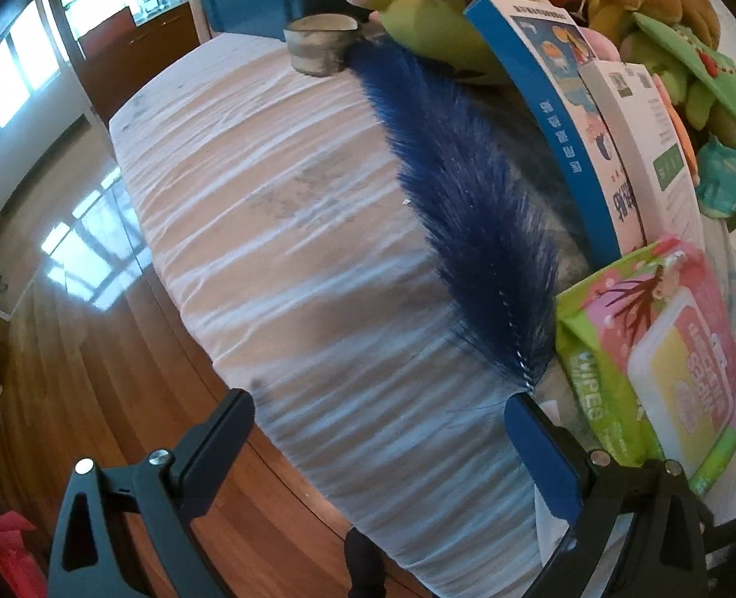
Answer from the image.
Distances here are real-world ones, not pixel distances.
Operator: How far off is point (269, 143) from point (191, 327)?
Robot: 12.7 cm.
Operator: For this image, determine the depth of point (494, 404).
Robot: 11.5 cm.
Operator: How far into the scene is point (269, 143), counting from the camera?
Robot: 17.7 cm.
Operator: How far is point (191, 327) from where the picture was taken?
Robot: 13.1 cm.
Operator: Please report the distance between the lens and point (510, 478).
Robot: 10.2 cm.
